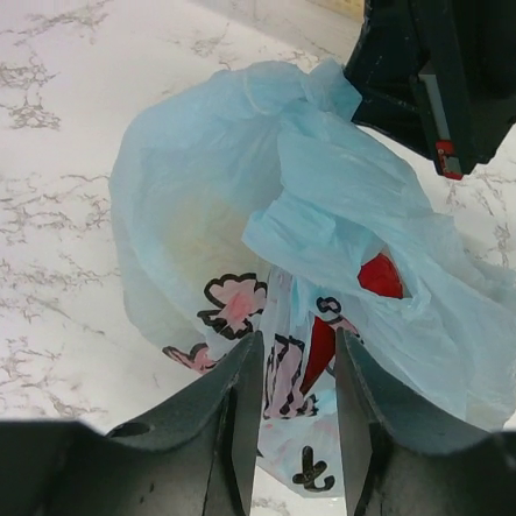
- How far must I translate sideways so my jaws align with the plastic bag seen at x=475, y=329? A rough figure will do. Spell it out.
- right eight centimetres
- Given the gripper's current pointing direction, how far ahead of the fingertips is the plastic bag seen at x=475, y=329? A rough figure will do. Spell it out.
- three centimetres
